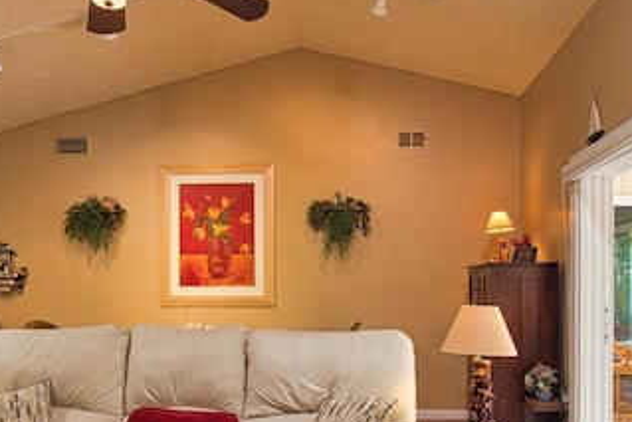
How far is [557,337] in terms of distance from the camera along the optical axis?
4289 mm

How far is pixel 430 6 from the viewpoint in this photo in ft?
14.7

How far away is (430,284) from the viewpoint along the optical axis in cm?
561

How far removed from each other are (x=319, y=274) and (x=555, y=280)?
2281 mm

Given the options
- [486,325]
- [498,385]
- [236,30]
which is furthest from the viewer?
[236,30]

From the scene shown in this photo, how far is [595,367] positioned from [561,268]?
2.68ft

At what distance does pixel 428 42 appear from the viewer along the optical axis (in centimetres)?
508

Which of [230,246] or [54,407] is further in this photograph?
[230,246]

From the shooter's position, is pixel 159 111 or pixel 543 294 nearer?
pixel 543 294

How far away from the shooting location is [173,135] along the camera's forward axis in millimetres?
5993

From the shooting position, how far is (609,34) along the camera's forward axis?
11.5 ft

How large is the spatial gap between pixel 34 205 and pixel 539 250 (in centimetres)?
499

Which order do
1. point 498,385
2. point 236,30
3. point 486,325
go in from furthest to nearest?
point 236,30
point 498,385
point 486,325

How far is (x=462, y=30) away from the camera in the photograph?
4704mm

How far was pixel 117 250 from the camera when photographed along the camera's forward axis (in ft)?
19.3

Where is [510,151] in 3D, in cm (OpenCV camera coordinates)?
(192, -56, 566)

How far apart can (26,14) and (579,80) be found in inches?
155

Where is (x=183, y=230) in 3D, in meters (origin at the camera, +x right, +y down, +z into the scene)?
(-1.34, 0.23, 5.84)

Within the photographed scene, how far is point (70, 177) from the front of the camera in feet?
19.8

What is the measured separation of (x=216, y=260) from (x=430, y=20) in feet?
9.72

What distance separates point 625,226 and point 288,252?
3.54 metres

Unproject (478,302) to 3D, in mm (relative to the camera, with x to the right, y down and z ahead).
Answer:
(1343, 762, 4588)

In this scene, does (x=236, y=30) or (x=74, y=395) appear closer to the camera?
(x=74, y=395)
